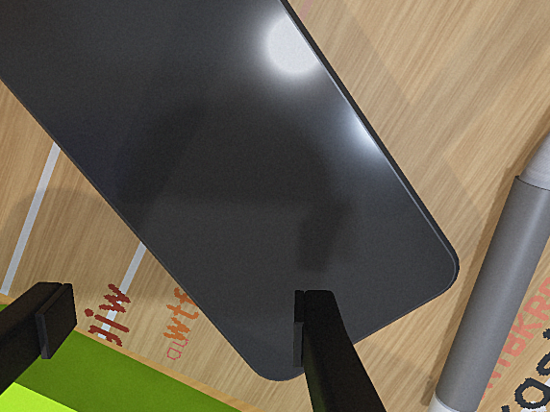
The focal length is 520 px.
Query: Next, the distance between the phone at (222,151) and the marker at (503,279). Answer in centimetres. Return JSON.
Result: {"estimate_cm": 9.0}
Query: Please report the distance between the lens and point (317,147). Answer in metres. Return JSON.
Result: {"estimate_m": 0.146}
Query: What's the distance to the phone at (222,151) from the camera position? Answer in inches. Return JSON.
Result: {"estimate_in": 5.8}
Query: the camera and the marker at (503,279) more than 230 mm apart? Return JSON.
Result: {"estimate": false}
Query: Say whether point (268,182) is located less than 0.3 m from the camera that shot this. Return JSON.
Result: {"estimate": true}
